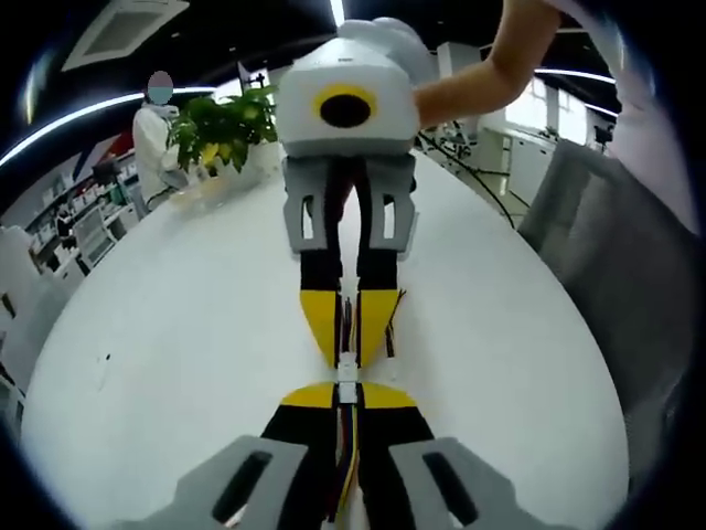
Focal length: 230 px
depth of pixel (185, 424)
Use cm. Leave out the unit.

12

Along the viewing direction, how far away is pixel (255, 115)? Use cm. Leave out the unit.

46

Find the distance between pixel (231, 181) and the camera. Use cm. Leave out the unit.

53

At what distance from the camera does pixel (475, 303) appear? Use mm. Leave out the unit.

196

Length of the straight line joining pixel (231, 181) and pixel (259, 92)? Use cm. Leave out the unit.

26

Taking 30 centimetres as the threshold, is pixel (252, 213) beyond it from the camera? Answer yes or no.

yes

